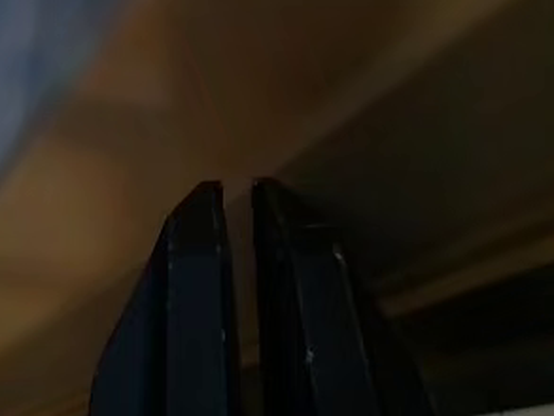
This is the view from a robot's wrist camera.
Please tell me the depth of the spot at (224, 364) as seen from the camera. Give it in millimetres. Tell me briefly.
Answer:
The spot at (224, 364) lies at roughly 75 mm from the camera.
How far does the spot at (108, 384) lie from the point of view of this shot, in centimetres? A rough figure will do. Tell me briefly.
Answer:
Looking through the camera, the spot at (108, 384) is about 7 cm away.
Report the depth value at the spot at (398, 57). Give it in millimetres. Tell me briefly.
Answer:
The spot at (398, 57) is at a depth of 88 mm.
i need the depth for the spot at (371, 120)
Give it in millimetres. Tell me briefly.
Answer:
The distance from the camera to the spot at (371, 120) is 91 mm.
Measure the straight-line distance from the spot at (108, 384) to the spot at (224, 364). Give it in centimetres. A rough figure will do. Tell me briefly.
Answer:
Measured in 3D, the distance from the spot at (108, 384) to the spot at (224, 364) is 1 cm.
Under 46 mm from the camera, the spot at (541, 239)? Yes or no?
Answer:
no
